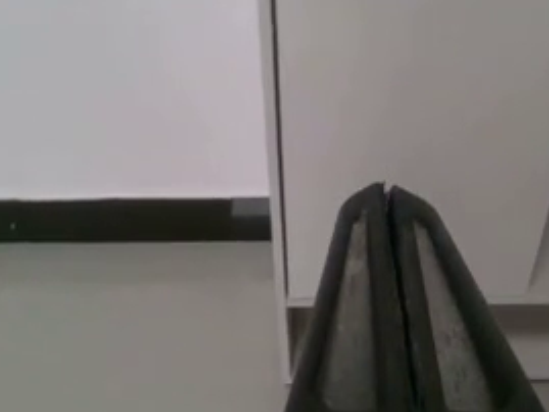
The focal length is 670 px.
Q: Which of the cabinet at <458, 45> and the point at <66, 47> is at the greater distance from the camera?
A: point at <66, 47>
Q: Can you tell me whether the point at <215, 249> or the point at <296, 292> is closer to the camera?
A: point at <296, 292>
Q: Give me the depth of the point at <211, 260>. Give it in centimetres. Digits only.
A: 79.6
